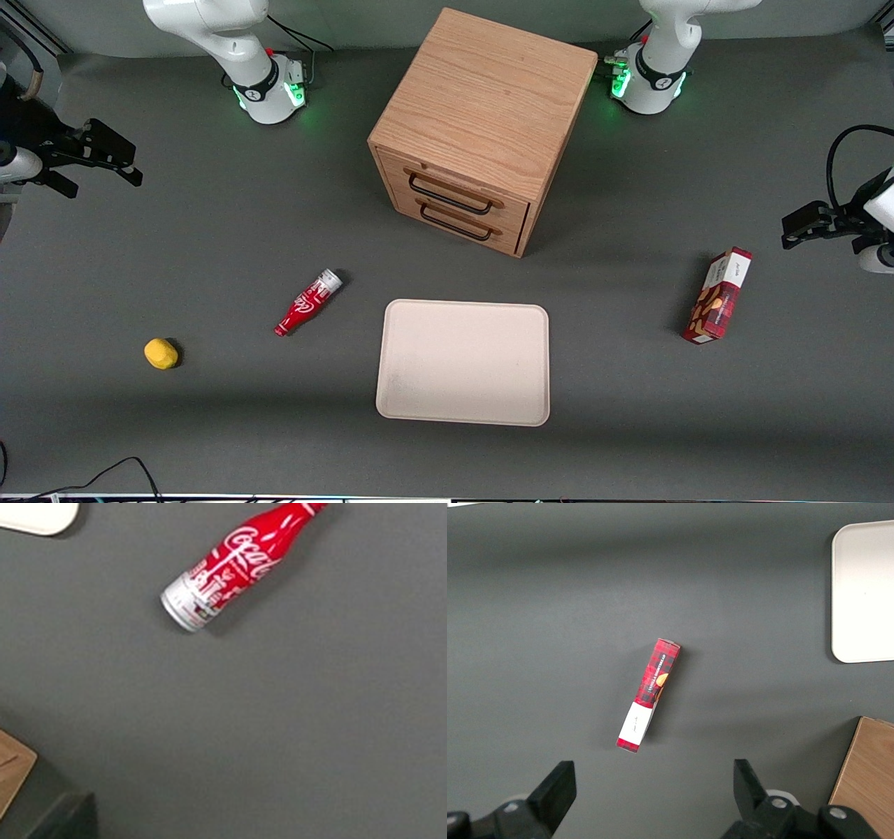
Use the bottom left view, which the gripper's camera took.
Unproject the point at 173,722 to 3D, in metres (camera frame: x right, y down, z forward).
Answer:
(-0.050, 0.053, 0.719)

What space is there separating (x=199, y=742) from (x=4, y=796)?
201mm

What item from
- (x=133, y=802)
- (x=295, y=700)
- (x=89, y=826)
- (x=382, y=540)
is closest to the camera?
(x=89, y=826)

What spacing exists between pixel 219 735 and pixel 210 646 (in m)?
0.096

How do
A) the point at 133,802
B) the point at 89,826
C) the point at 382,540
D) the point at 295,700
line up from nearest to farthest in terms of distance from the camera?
1. the point at 89,826
2. the point at 382,540
3. the point at 295,700
4. the point at 133,802

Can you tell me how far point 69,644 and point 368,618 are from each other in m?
0.320

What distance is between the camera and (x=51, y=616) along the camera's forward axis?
28.54 inches

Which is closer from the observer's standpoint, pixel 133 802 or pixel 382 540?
pixel 382 540

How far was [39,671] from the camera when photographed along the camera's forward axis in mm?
738

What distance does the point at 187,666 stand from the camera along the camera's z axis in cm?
70.6

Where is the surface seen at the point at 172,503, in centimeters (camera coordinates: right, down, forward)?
(-5.4, -17.6, 67.9)

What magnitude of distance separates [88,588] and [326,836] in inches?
14.45

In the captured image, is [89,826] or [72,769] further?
[72,769]

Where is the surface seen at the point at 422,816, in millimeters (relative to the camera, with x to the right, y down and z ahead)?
(211, 154, 686)

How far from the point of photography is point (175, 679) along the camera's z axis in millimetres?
711

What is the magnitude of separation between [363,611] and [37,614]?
1.142ft

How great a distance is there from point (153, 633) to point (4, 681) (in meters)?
0.174

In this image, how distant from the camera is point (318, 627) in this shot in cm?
67.2

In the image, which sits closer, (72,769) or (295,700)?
(295,700)

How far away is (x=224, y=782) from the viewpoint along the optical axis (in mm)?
720

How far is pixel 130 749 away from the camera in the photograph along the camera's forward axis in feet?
2.407

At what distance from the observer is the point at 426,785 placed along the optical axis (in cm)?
68.0

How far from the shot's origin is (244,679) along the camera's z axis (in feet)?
2.285
